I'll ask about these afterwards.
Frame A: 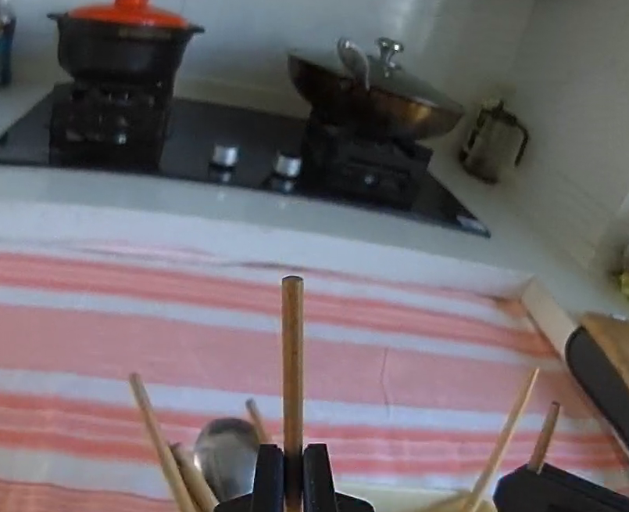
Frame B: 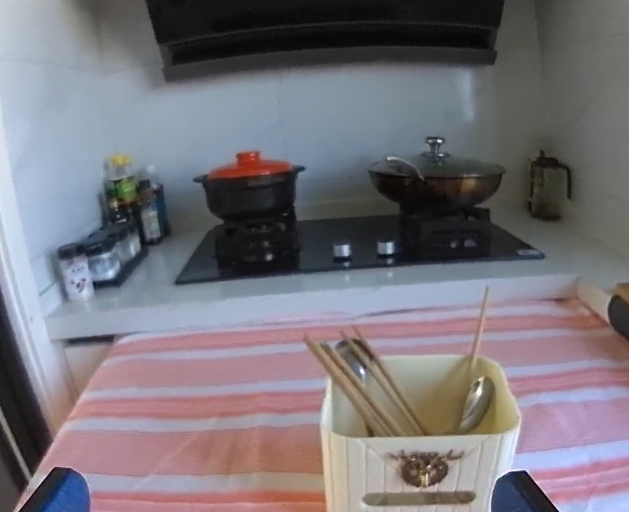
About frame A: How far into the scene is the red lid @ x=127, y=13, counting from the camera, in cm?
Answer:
about 60.5 centimeters
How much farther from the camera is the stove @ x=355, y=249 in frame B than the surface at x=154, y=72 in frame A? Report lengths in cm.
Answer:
34.9 centimeters
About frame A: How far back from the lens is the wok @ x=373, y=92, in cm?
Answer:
about 66.2 centimeters
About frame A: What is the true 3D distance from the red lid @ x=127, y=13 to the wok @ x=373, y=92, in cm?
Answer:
about 37.4 centimeters
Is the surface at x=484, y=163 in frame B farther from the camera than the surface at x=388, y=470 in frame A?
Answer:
yes
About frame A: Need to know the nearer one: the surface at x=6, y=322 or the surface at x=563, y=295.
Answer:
the surface at x=6, y=322
